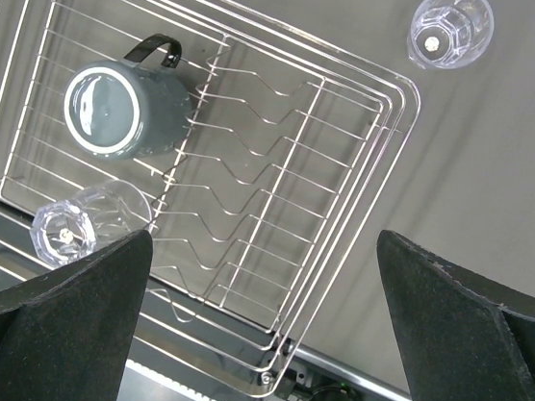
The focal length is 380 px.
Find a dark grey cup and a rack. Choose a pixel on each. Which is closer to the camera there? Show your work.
Dark grey cup: pixel (126, 111), depth: about 30.9 cm
Rack: pixel (266, 195), depth: about 42.0 cm
Comparison: 30.9 < 42.0
Closer to the camera: dark grey cup
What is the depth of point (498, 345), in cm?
7.1
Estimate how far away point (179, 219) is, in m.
0.440
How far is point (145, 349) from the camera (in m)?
0.477
